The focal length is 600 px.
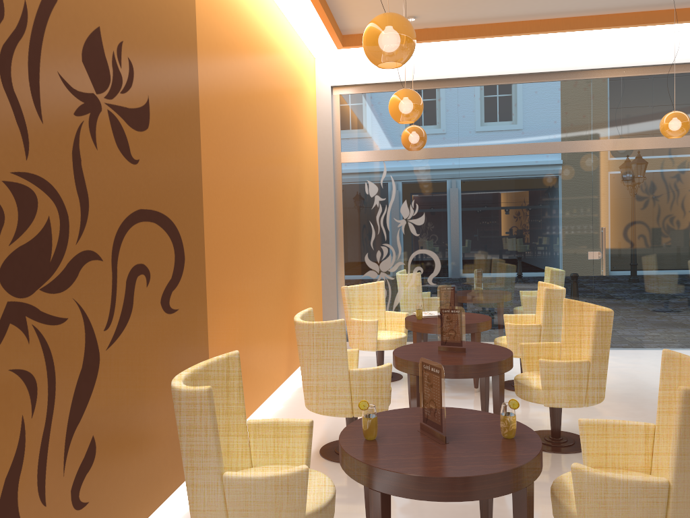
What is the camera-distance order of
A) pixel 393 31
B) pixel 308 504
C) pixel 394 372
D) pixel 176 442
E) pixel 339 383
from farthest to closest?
pixel 394 372
pixel 339 383
pixel 176 442
pixel 393 31
pixel 308 504

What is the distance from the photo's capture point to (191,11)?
386 cm

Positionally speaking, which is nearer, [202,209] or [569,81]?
[202,209]

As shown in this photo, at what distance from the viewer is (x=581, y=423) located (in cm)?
278

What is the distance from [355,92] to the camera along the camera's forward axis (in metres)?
7.88

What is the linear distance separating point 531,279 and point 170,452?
18.0 ft

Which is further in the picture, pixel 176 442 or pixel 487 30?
pixel 487 30

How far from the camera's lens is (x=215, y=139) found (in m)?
4.25

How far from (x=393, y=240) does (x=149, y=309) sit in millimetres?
5004

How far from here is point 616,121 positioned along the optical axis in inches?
292

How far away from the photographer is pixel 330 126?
25.8 feet

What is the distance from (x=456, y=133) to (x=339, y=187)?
1680mm

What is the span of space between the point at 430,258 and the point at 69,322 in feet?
19.0

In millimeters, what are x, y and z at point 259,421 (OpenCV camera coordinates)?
(-420, 792, 2919)

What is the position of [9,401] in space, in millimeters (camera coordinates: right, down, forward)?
(-1214, 516, 2165)

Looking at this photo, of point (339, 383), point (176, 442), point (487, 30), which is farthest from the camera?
point (487, 30)

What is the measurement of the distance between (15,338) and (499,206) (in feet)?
21.1

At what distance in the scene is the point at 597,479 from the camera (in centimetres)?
219

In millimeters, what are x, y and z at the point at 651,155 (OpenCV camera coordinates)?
(3779, -1276, 7373)

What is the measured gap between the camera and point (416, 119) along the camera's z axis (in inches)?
199

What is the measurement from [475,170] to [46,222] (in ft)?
20.1

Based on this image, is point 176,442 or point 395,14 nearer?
point 395,14

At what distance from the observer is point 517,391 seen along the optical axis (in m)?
4.35
